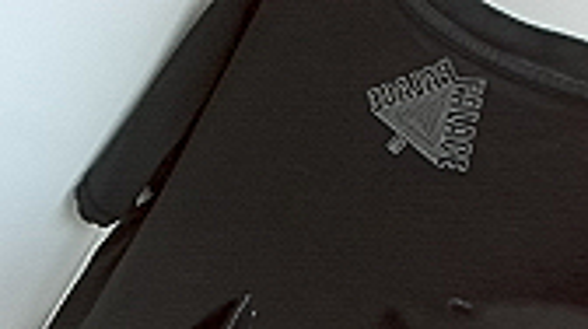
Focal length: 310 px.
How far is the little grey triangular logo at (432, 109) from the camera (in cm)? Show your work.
Actual size ~ 6.7 cm
Endpoints: (367, 96), (477, 119)
Apparent size = sqrt((477 - 367)**2 + (119 - 96)**2) = 112 px
Distance = focal length * actual size / apparent size = 310 * 6.7 / 112 = 18.5 cm
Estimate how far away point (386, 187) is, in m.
0.205
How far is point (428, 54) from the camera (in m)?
0.197
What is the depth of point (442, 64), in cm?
19.2
